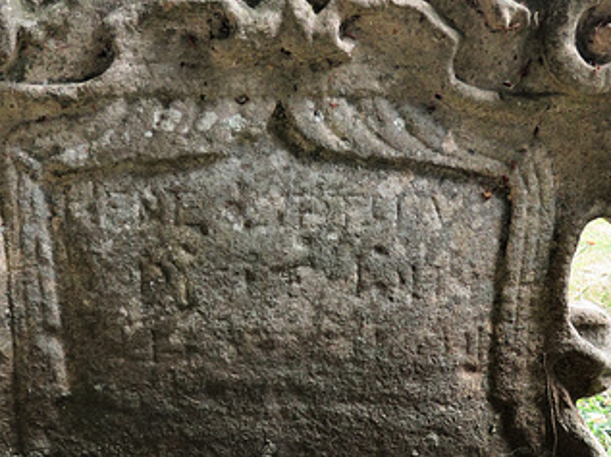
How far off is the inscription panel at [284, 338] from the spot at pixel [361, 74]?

Best guess: 244 millimeters.

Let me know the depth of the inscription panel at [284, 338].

Close to 788 millimeters.

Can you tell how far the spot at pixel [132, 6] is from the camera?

Roughly 722 millimeters.

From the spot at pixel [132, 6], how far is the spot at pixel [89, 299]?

It's about 259 millimeters.

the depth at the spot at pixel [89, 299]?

It's 780 millimeters away.

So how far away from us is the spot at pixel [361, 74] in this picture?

I'd say 747 millimeters.

